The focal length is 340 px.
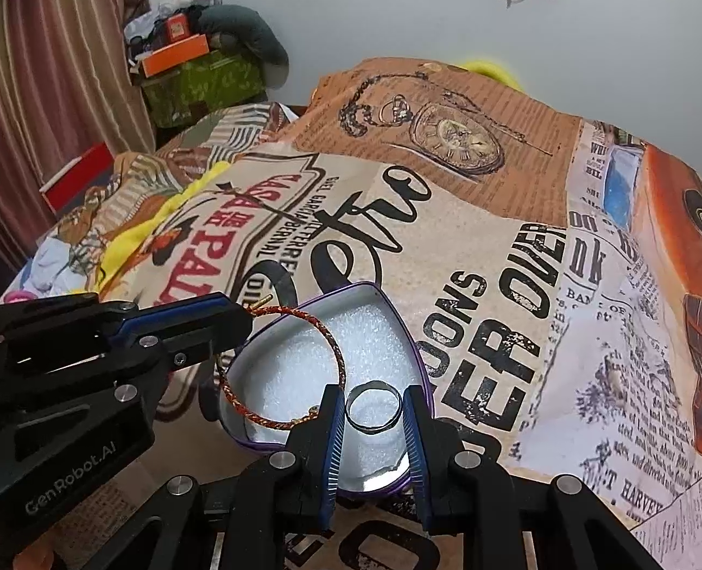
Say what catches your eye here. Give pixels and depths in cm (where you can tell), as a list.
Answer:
- bedspread [514,259]: 21.4 cm
- heart-shaped purple tin [379,302]: 16.6 cm
- silver ring [373,406]

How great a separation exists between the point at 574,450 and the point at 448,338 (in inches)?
3.67

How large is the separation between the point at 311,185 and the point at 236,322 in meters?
0.222

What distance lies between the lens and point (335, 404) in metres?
0.104

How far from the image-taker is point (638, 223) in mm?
332

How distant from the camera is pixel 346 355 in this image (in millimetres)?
159

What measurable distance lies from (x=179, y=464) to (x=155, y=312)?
0.097m

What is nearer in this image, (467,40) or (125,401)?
(125,401)

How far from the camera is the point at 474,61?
949mm

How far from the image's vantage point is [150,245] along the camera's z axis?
26.3cm

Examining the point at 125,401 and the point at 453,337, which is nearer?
the point at 125,401

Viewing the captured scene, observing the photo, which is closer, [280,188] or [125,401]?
[125,401]

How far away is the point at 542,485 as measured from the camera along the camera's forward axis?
6.3 cm

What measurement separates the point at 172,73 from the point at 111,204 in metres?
0.812

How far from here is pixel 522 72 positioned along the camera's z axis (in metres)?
0.888

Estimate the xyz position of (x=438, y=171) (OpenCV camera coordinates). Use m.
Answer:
(0.093, -0.123, 0.339)

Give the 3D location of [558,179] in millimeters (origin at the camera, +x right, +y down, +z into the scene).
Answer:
(283, -153, 385)

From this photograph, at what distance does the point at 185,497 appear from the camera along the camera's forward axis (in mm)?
58
